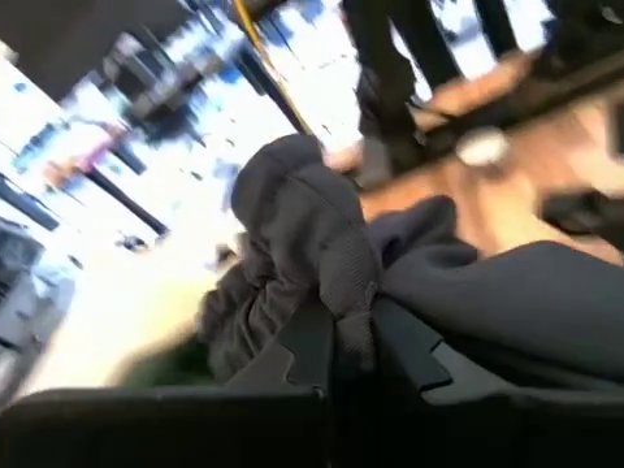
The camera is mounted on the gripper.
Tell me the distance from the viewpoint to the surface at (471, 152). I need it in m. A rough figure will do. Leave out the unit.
0.62
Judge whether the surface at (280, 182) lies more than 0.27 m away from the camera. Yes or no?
No
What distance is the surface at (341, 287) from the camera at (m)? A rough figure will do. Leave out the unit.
0.10
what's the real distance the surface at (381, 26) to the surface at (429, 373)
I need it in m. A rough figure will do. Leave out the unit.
0.47
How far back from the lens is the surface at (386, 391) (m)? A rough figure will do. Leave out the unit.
0.08
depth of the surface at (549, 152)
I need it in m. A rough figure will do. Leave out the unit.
0.56
